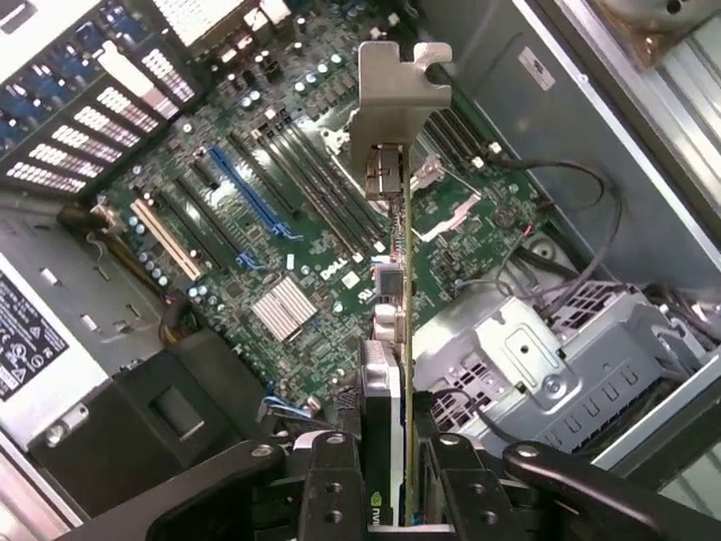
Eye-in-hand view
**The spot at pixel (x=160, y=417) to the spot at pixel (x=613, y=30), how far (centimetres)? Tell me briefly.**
50.7cm or so.

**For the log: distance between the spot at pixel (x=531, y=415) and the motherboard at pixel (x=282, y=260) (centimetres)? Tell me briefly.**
About 24.1cm, straight-line.

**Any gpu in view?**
yep

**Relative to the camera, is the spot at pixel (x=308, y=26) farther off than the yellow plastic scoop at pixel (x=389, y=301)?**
I can't see the yellow plastic scoop here.

